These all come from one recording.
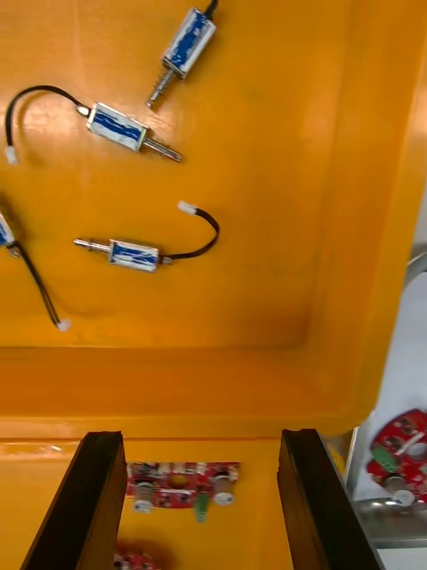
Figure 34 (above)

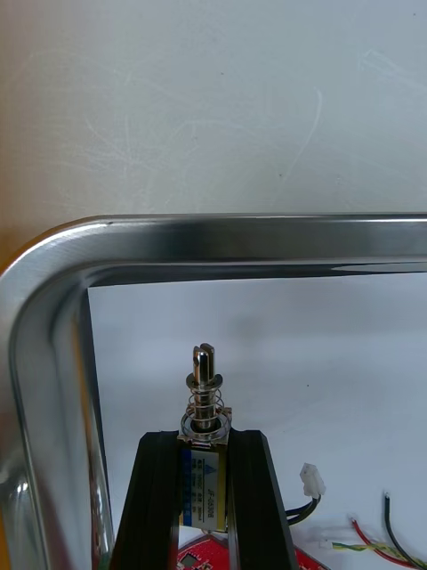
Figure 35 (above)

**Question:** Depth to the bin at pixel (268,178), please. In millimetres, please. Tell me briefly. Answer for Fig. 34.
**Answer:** Close to 217 mm.

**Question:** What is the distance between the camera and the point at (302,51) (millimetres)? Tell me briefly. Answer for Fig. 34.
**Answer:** Approximately 195 mm.

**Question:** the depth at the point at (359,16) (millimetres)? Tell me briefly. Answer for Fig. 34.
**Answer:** The camera is 187 mm from the point at (359,16).

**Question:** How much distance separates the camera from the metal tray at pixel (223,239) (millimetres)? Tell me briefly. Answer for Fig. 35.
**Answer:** 91 mm from the camera.

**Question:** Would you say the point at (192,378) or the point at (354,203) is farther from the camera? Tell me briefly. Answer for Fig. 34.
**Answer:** The point at (192,378) sits farther back.

